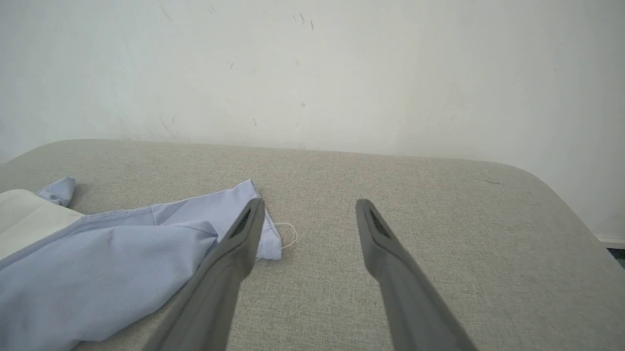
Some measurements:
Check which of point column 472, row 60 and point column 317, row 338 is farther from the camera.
Point column 472, row 60
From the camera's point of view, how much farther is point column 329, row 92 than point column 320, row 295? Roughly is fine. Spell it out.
Twenty-nine centimetres
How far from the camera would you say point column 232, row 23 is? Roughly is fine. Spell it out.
Forty-six centimetres
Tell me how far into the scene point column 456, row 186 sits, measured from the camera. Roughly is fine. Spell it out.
Thirty-six centimetres
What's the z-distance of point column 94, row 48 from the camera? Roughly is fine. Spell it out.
Fifty-four centimetres
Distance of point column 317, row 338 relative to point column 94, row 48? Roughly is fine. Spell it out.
Seventy-six centimetres
